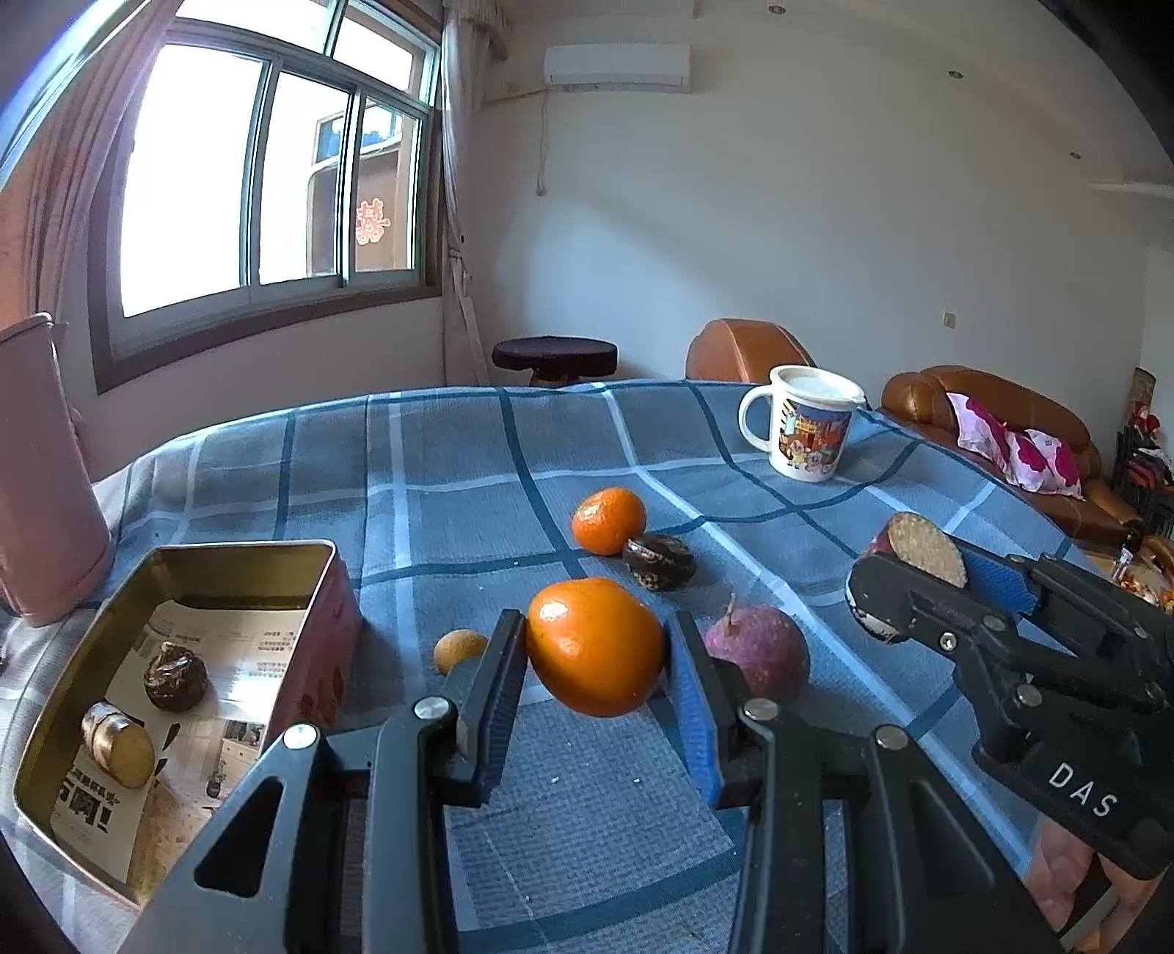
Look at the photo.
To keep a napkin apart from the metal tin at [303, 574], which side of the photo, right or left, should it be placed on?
right

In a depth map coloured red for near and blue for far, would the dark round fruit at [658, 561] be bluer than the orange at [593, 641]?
yes

